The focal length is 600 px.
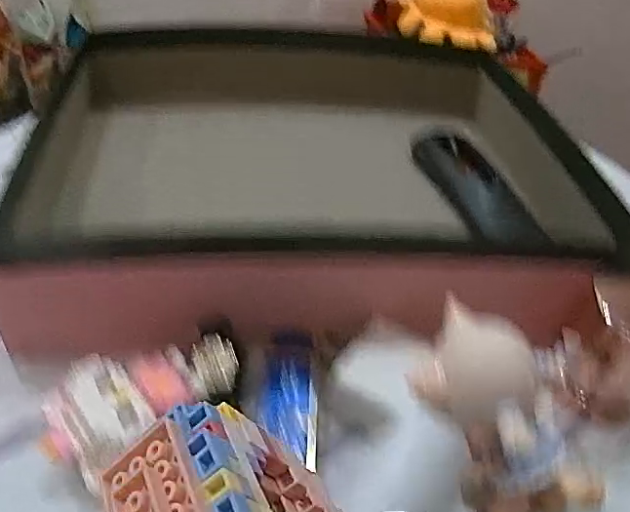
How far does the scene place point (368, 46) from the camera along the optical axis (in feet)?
1.35

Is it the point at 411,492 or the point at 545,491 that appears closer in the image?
the point at 411,492

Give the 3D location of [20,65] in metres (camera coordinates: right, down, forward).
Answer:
(-0.543, -0.386, 1.011)

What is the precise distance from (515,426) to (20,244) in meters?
0.18

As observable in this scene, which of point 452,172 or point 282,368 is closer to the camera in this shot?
point 282,368

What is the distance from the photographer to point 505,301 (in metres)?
0.25

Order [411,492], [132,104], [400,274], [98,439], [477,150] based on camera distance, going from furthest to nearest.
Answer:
[132,104] > [477,150] > [400,274] > [98,439] > [411,492]

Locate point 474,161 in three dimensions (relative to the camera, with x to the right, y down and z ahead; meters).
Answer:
(0.098, -0.061, 0.362)

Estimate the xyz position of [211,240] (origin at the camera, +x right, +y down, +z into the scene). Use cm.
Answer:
(-3.7, -0.6, 21.4)

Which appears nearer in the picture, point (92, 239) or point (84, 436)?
point (84, 436)

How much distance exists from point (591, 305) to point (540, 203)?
0.13 meters

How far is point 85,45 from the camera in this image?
36.3 cm

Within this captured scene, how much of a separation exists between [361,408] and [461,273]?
67mm

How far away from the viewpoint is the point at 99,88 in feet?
1.28

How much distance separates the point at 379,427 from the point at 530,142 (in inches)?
8.87

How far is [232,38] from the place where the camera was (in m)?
0.39

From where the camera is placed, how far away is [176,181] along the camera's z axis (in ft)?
1.09

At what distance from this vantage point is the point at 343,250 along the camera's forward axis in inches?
8.74

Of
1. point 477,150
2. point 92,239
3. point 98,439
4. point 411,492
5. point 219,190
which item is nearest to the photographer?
point 411,492

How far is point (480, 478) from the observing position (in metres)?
0.19

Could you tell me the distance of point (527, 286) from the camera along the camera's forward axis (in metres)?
0.25

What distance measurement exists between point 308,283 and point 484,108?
0.843 feet

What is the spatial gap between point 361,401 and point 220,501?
0.492ft
